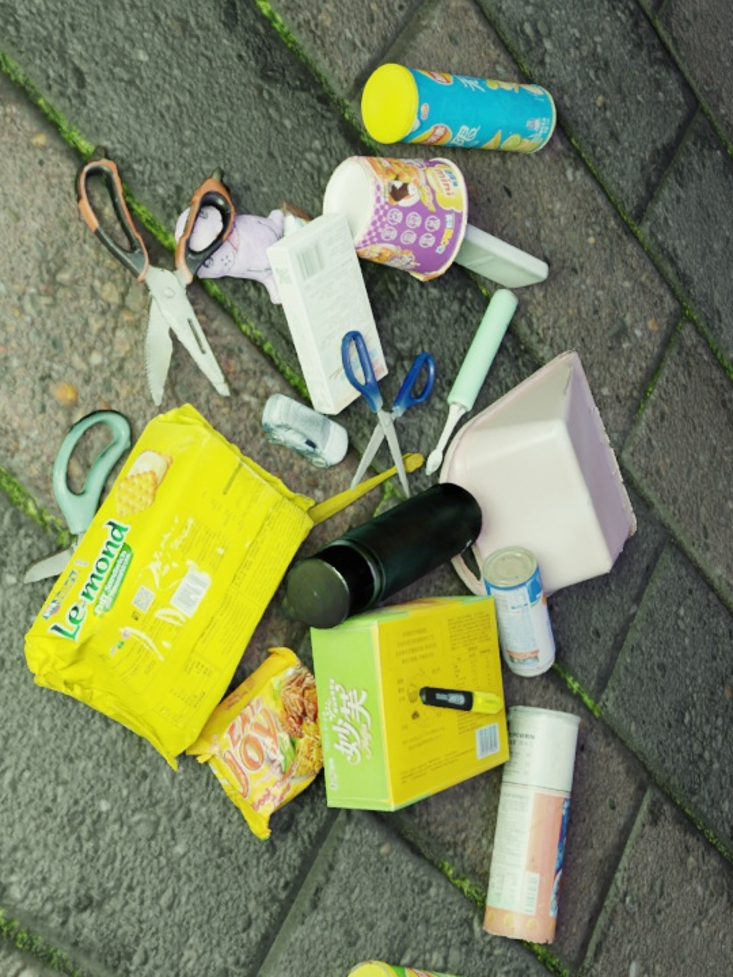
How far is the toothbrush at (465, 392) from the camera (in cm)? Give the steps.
Edge pixels: (509, 289), (428, 474)
Real span parallel to the image plane ≈ 20.0 cm
Apparent span = sqrt((509 - 428)^2 + (474 - 289)^2) = 202 px
Focal length ≈ 1250 px
Distance = focal length * real span / apparent span = 1250 * 20.0 / 202 = 123.8 cm
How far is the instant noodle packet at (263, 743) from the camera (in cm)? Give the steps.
Edge pixels: (312, 674), (222, 788)
Real span parallel to the image plane ≈ 12.0 cm
Apparent span = sqrt((312 - 222)^2 + (788 - 674)^2) = 145 px
Distance = focal length * real span / apparent span = 1250 * 12.0 / 145 = 103.4 cm
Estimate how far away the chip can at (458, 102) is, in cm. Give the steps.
Edge pixels: (360, 101), (556, 115)
Real span parallel to the image plane ≈ 19.3 cm
Apparent span = sqrt((556 - 360)^2 + (115 - 101)^2) = 196 px
Distance = focal length * real span / apparent span = 1250 * 19.3 / 196 = 123.1 cm
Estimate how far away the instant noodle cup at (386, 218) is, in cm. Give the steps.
Edge pixels: (322, 210), (467, 210)
Real span parallel to the image plane ≈ 13.2 cm
Apparent span = 467 - 322 = 145 px
Distance = focal length * real span / apparent span = 1250 * 13.2 / 145 = 113.8 cm
